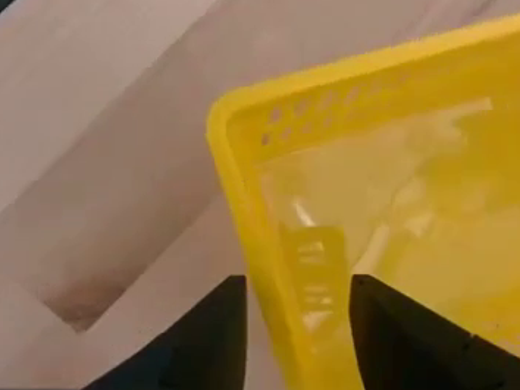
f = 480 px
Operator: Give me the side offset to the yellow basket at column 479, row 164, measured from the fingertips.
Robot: Right 7.2cm
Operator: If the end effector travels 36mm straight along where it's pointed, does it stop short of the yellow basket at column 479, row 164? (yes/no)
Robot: Yes
